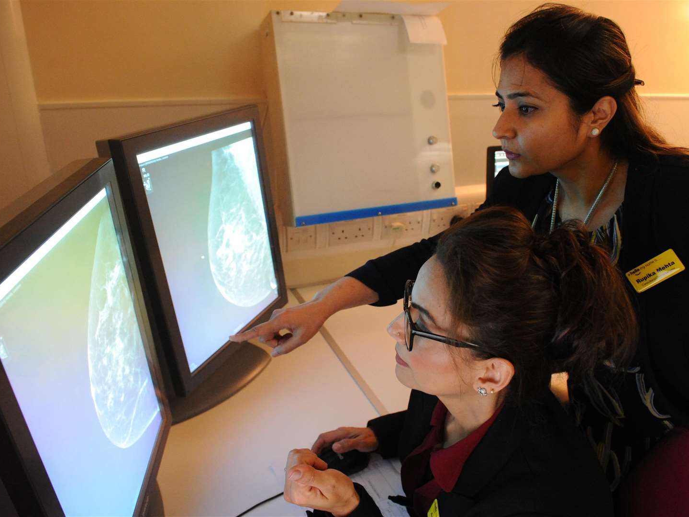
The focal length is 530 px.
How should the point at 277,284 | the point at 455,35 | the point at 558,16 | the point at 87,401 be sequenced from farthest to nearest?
the point at 455,35 > the point at 277,284 > the point at 558,16 > the point at 87,401

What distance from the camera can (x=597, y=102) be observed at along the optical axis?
0.87 metres

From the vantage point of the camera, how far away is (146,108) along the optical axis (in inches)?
54.2

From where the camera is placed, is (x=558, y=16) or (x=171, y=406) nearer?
(x=558, y=16)

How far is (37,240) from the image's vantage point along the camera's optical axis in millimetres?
484

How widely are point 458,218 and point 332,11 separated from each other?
29.8 inches

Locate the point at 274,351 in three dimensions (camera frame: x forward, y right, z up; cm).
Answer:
(99, -13, -17)

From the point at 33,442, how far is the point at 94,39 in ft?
3.75

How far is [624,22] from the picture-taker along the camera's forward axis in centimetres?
190

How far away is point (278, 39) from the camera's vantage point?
4.37 feet

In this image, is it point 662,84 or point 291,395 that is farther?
point 662,84

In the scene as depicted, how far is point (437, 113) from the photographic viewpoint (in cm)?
154

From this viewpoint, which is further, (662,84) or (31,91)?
(662,84)

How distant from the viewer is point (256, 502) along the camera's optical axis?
0.84 m

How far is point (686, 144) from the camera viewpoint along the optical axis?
2.21 m

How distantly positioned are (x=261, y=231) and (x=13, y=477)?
82 centimetres

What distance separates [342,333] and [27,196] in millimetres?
906

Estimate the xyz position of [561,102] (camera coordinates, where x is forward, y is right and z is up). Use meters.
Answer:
(0.87, 0.36, 0.26)

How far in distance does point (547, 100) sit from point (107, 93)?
1.06 meters

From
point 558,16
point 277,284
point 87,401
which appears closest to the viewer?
point 87,401

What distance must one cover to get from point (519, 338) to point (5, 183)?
1162 millimetres

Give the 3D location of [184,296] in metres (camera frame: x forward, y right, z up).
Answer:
(0.93, -0.28, -0.07)

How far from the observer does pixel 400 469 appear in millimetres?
902
